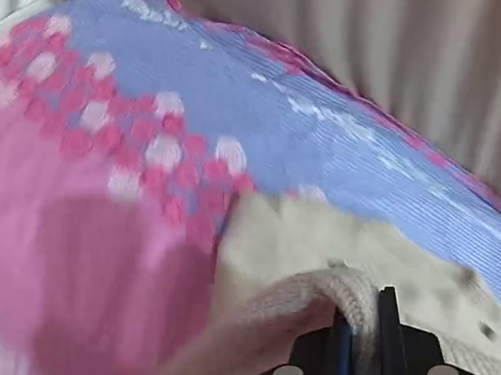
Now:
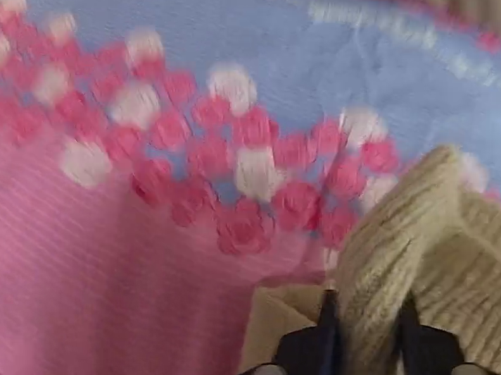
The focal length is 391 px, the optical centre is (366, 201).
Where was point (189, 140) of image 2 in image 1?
[199, 187]
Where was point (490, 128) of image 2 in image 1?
[402, 210]
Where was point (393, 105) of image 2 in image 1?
[335, 188]
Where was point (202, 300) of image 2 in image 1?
[202, 297]
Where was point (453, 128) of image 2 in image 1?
[376, 207]
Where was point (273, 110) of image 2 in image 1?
[256, 177]
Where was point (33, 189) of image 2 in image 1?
[80, 197]
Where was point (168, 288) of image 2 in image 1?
[180, 286]
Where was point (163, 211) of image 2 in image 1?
[180, 234]
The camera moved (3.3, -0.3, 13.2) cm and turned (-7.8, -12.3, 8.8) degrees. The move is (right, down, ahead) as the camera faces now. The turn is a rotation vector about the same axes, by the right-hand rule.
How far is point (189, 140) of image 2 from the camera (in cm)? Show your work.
In image 1: (199, 187)
Lens distortion: too large to triangulate
Depth by eye ≈ 24.1 cm
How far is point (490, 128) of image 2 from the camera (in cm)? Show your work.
In image 1: (402, 210)
Lens distortion: too large to triangulate
Depth by eye ≈ 34.0 cm
